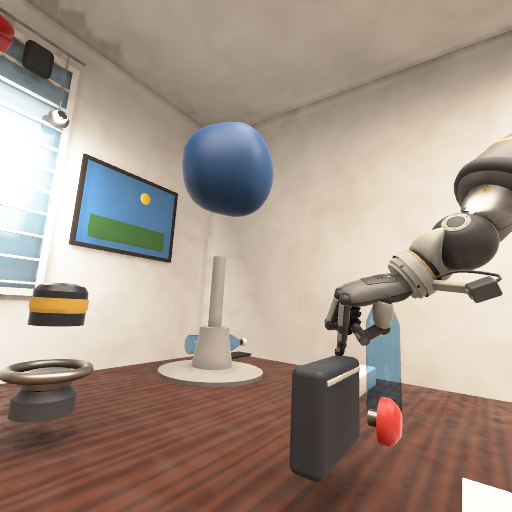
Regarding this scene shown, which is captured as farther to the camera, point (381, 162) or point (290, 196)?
point (290, 196)

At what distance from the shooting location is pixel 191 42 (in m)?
2.531

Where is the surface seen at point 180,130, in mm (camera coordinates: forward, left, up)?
(3460, 881, 1464)

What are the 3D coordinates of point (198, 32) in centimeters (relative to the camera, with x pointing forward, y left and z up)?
(243.4, 47.2, 183.4)

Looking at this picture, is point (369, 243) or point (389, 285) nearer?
point (389, 285)

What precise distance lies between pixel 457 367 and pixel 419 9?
2.595 m

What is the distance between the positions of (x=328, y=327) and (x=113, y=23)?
307.5 cm

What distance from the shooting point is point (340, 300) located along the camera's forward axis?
371 mm

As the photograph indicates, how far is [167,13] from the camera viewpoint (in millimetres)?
2287

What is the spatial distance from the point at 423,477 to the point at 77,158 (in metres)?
2.944

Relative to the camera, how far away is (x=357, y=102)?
9.492 feet

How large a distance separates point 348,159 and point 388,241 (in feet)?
2.954

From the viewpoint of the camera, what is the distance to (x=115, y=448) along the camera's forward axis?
0.398 metres

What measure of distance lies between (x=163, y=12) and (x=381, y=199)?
7.549ft

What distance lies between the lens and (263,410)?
574 mm

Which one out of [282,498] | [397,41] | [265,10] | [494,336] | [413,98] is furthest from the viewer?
[413,98]

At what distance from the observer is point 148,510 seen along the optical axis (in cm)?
28.5

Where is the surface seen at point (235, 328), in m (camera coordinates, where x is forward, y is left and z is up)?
(3.273, 0.226, -0.800)

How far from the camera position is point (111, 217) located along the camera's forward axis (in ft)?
8.850

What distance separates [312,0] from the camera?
2.131 metres

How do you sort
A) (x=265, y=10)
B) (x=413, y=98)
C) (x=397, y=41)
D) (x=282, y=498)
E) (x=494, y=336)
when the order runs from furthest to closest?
(x=413, y=98)
(x=397, y=41)
(x=265, y=10)
(x=494, y=336)
(x=282, y=498)

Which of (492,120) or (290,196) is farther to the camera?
(290,196)

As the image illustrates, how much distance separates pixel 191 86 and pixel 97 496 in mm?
3427
